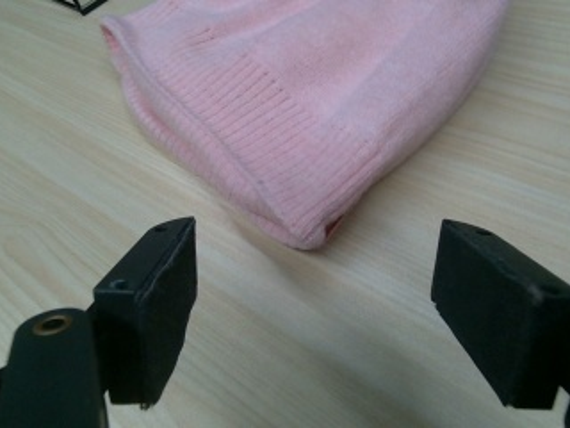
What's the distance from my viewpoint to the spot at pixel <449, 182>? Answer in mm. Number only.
162
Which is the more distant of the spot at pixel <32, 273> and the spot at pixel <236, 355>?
spot at pixel <32, 273>
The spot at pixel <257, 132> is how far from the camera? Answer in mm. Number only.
167
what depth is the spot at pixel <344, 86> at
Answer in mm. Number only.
173
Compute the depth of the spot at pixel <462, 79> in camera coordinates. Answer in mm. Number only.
164
